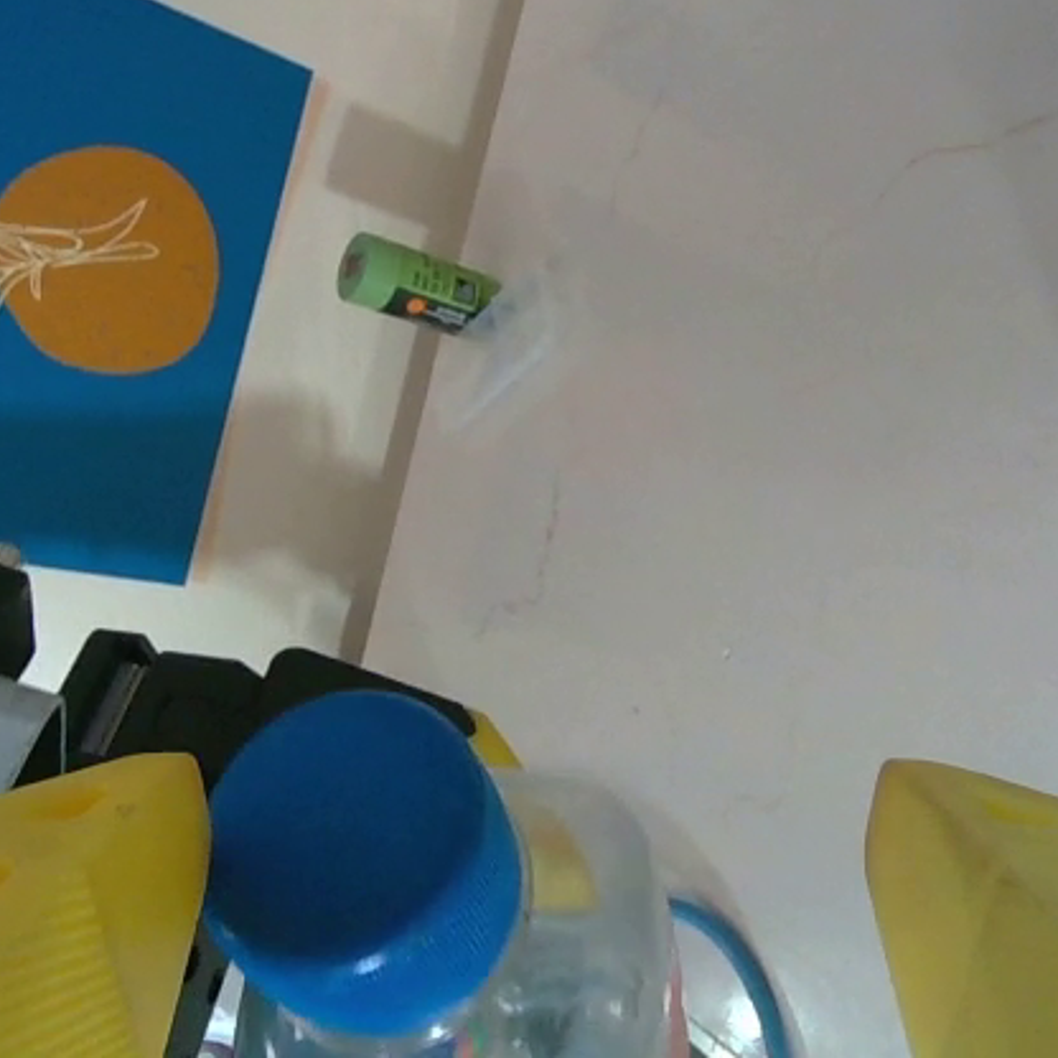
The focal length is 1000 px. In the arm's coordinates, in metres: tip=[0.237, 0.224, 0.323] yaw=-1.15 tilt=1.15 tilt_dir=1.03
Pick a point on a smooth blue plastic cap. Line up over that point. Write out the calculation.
Smooth blue plastic cap: pixel (367, 855)
Going straight down, the gripper lands: right of the image
Gap right in the image ≈ -0.013 m
Gap up in the image ≈ -0.004 m
Image right, in the arm's axes = (cos(yaw), sin(yaw)) = (cos(-1.15), sin(-1.15)) = (0.408, -0.913)
Image up, in the arm's axes = (-sin(yaw), cos(yaw)) = (0.913, 0.408)
Move = gap right × image right + gap up × image up = -0.013 × (0.408, -0.913) + (-0.004) × (0.913, 0.408) = (-0.009, 0.010) m
New position = tip + move = (0.237, 0.224) + (-0.009, 0.010) = (0.228, 0.234) m
Distance to move = √((-0.009)² + 0.010²) = 0.013 m
Lined up before the move (within 0.02 m)? 0.013 < 0.02, so yes
